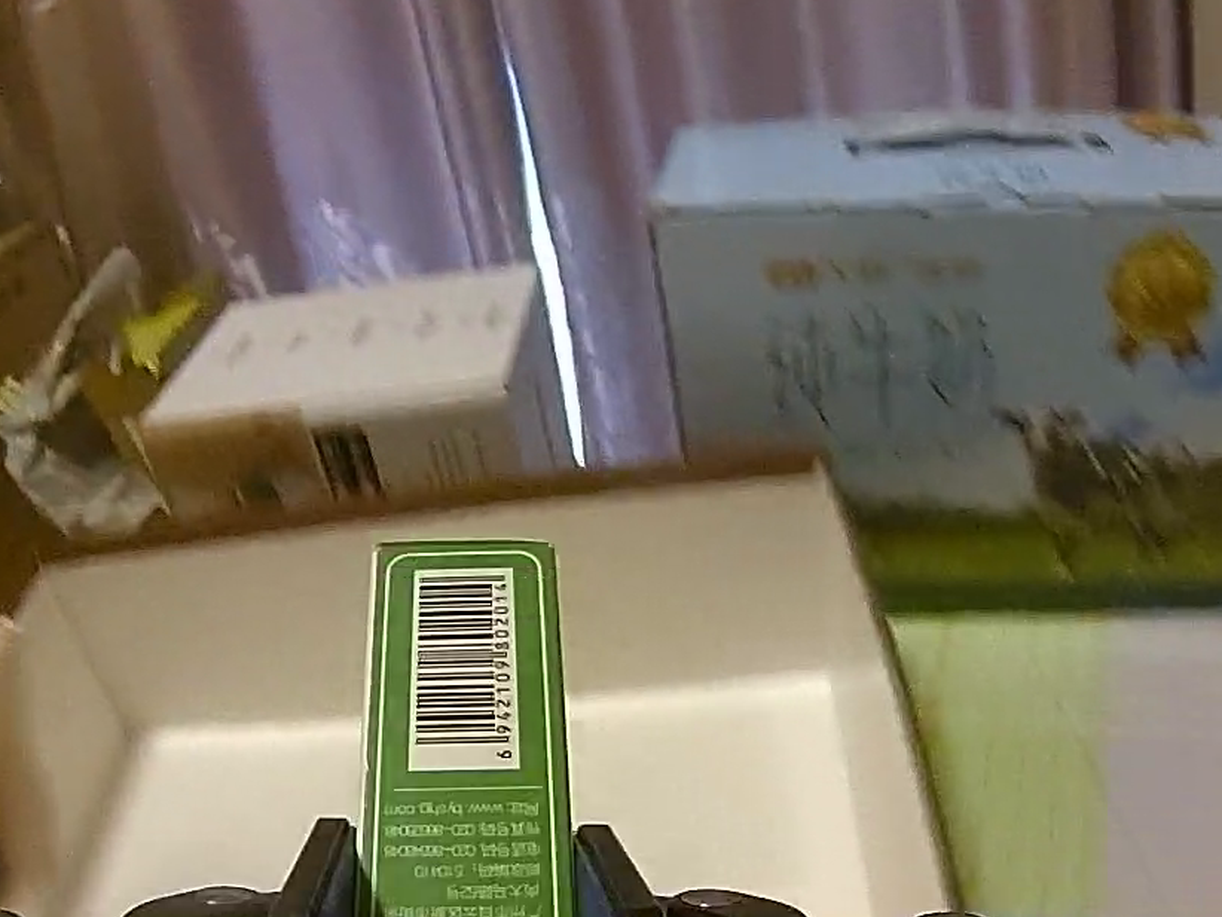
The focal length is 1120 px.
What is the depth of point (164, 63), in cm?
145.6
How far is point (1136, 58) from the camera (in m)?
0.986
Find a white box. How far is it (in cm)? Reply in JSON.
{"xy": [403, 384], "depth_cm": 47.9}
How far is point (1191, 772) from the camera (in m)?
0.374
